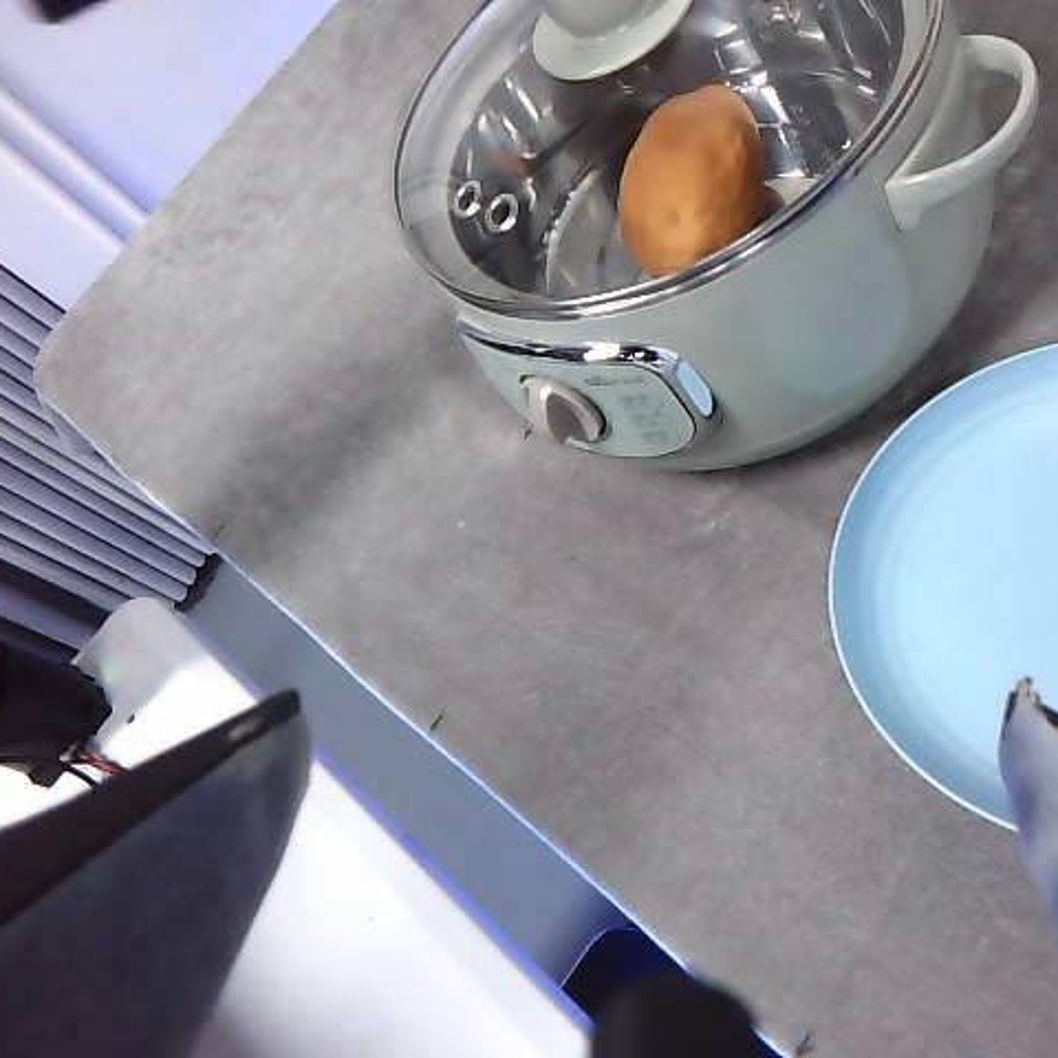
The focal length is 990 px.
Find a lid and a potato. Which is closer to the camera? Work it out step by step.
Lid: pixel (512, 155), depth: about 48.2 cm
Potato: pixel (693, 197), depth: about 42.3 cm
Compare the depths: 42.3 < 48.2
Closer: potato
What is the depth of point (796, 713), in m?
0.403
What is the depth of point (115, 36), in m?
1.207
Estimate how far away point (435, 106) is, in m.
0.463
